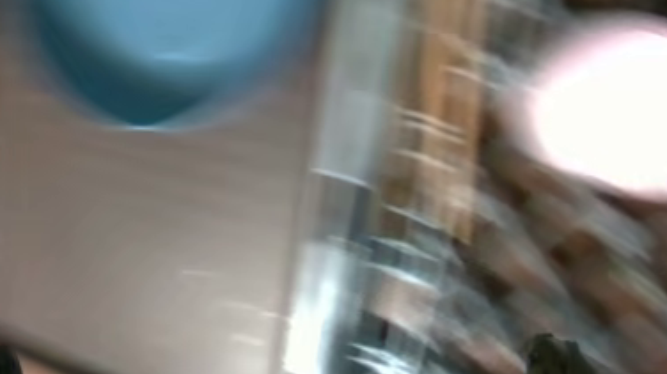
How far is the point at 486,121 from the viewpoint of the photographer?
31.4cm

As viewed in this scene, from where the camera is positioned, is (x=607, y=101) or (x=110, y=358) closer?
(x=607, y=101)

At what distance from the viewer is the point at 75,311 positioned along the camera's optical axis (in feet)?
1.371

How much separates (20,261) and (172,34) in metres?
0.220

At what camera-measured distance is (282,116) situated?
0.355m

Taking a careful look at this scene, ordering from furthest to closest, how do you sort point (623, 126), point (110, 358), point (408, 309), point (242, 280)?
point (110, 358), point (242, 280), point (408, 309), point (623, 126)

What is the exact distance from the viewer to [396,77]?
0.316 m

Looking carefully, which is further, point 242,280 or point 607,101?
point 242,280

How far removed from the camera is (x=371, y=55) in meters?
0.324

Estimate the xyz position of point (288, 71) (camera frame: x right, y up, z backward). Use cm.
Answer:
(-2.8, 7.0, -34.9)

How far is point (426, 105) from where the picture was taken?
0.315 metres

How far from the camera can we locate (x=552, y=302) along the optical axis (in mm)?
321

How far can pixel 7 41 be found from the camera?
398 millimetres

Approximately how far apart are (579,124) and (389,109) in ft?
0.304

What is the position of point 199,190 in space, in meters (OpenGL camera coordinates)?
(-0.090, -0.002, -0.376)

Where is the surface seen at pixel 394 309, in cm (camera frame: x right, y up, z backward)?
(3.5, -7.2, -34.5)

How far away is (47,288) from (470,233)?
31.4cm

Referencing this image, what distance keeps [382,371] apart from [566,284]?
11.4 cm

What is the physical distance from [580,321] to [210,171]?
0.231 m

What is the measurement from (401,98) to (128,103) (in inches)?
6.48

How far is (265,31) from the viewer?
348 mm

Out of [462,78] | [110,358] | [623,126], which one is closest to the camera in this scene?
[623,126]

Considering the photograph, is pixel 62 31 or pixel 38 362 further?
pixel 38 362
